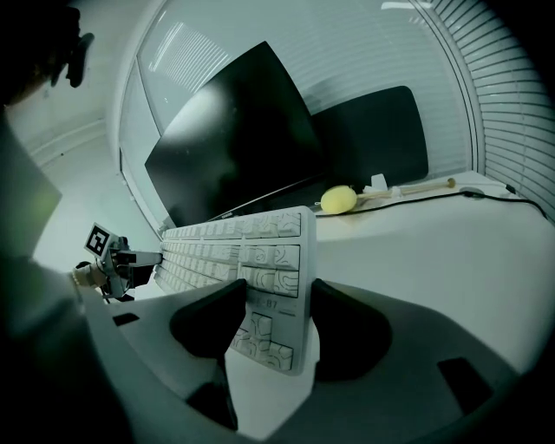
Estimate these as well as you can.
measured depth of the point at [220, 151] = 11 inches.
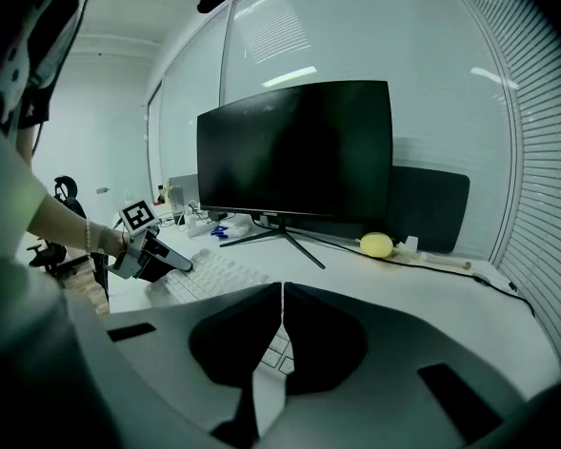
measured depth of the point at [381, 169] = 11 inches.
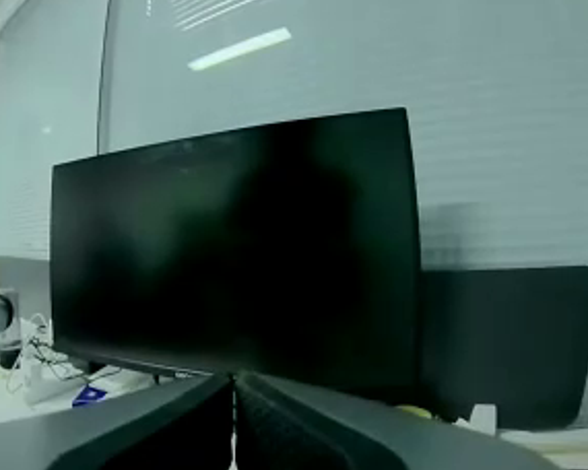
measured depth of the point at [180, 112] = 25 inches.
